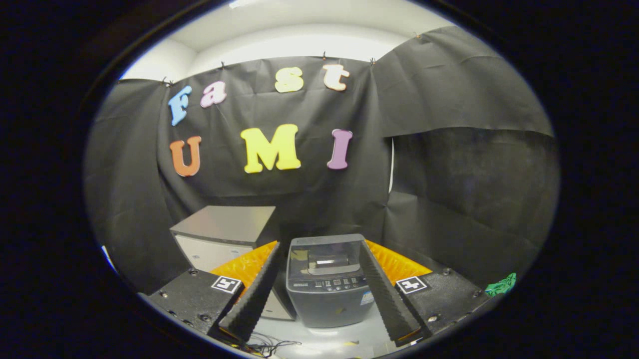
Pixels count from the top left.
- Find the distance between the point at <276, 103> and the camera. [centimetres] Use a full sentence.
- The range from the camera to the point at <276, 103> is 82.5 cm.
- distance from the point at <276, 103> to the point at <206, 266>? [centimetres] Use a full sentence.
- distance from the point at <276, 103> to the point at <206, 266> is roughly 101.0 cm
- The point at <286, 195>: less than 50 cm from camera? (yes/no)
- no
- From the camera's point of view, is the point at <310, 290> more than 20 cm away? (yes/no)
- yes
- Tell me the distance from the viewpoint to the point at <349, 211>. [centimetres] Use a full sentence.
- The depth of the point at <349, 211> is 110.4 cm.
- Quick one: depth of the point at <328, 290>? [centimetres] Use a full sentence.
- The point at <328, 290> is at a depth of 43.7 cm.
